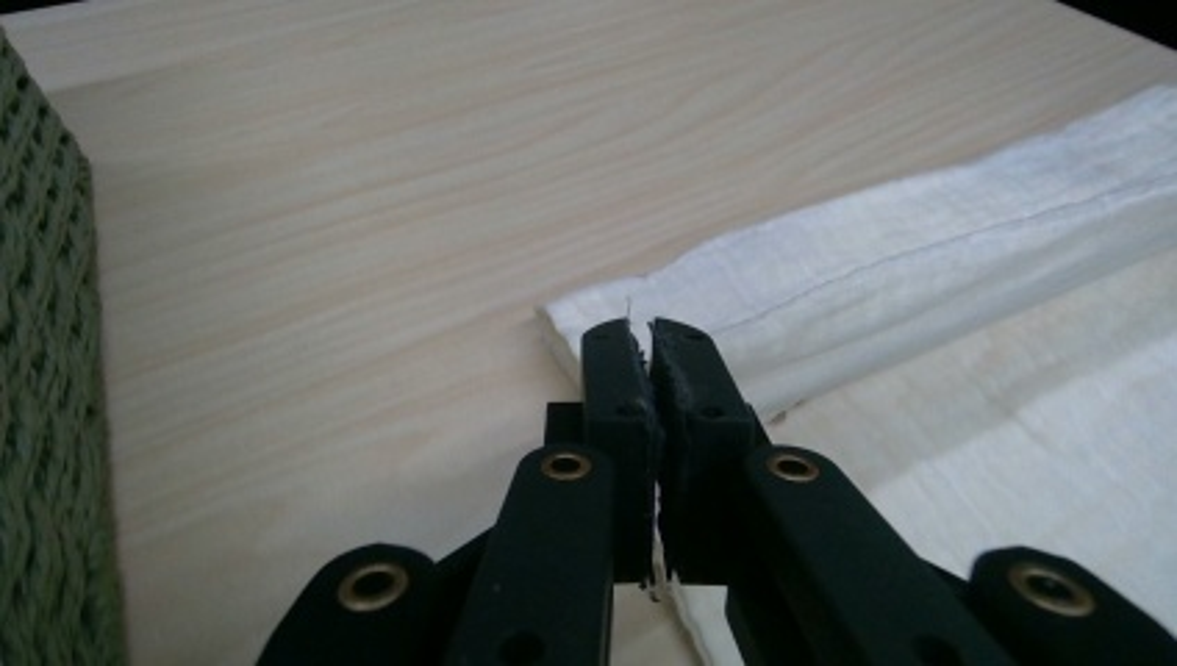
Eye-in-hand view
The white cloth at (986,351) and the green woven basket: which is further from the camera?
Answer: the white cloth
